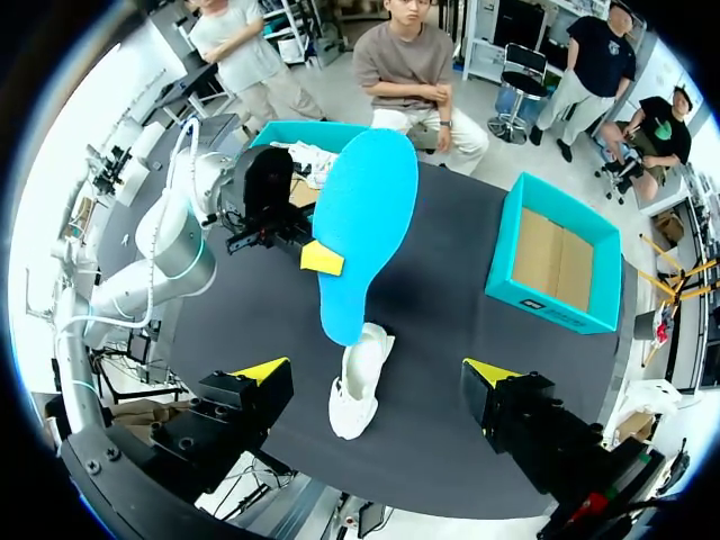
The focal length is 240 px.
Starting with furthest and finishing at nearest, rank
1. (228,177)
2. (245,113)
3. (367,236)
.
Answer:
(245,113) > (228,177) > (367,236)

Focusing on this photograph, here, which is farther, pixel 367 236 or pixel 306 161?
pixel 306 161

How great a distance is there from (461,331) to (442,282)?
12.7cm

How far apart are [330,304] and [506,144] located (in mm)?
2129

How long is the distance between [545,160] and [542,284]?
5.837 feet

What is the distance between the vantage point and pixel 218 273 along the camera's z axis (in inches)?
25.29

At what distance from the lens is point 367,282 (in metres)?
0.228

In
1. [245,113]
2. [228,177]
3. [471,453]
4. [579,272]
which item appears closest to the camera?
[228,177]

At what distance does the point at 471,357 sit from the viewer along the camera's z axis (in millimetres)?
513

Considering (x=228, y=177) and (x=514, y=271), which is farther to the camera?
(x=514, y=271)

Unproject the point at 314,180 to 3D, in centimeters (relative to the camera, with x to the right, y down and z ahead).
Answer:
(-18.1, -27.5, 62.0)

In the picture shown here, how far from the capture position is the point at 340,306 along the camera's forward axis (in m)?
0.258

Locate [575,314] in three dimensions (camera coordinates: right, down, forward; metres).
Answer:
(0.441, 0.084, 0.387)

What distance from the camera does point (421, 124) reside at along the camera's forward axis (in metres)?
1.166

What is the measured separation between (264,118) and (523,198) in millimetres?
1684

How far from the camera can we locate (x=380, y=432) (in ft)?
1.612

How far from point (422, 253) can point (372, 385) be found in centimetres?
33.5

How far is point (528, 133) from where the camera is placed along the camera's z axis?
1575 mm

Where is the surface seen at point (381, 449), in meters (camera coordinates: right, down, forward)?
(0.010, 0.433, 0.479)

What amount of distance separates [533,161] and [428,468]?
2.194 m

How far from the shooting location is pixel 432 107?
0.964 m

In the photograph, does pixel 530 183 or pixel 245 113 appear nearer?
pixel 530 183

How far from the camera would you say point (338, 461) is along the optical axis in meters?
0.478
